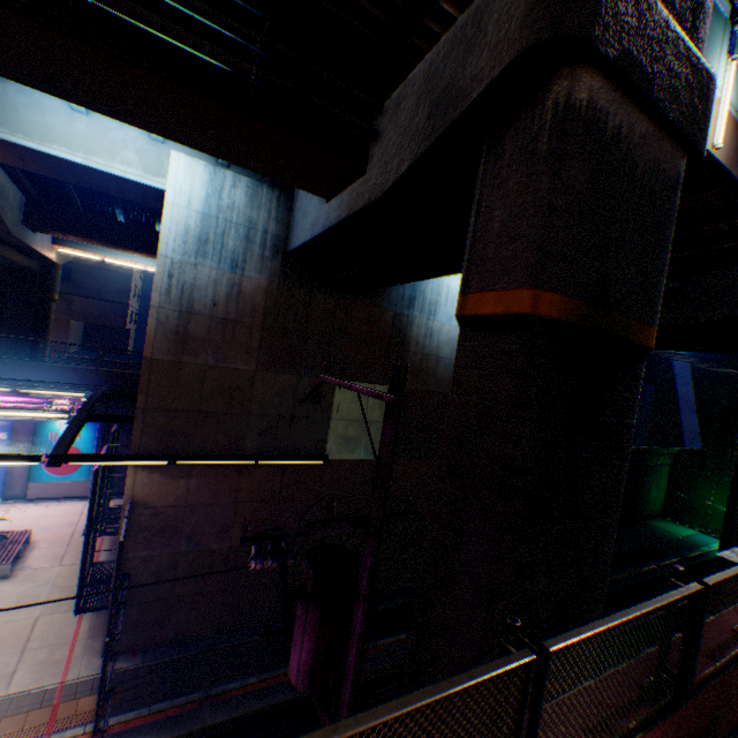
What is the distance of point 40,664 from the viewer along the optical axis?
10.4 m

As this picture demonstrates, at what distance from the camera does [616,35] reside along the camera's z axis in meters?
4.58

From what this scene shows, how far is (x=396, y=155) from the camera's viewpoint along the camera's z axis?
22.1 ft

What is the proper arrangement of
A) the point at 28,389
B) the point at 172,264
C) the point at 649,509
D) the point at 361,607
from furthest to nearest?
the point at 649,509 > the point at 28,389 > the point at 172,264 > the point at 361,607

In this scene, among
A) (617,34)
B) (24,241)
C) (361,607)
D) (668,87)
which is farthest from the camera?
(24,241)

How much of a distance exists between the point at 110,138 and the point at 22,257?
721 inches

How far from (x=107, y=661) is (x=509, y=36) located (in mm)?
15628

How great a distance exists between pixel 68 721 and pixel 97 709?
114cm

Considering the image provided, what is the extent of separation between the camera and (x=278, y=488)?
13125 mm

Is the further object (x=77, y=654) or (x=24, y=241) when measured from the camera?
(x=24, y=241)

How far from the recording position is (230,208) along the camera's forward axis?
11469 millimetres

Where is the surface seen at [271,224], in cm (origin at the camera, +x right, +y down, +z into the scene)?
(-320, -476, 1212)

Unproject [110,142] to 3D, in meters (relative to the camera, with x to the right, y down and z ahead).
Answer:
(-6.96, -6.09, 9.92)

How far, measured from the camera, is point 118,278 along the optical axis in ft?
121

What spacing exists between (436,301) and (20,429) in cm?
2157

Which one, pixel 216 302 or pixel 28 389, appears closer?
pixel 216 302

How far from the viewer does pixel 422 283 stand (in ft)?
50.2

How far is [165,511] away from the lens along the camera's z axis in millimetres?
11414

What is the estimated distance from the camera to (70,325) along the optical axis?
3550 centimetres

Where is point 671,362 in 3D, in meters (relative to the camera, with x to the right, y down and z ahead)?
(34.02, -0.71, 41.47)

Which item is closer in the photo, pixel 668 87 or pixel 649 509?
pixel 668 87

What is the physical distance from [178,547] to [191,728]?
4.46 m

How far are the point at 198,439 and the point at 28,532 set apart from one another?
36.1ft
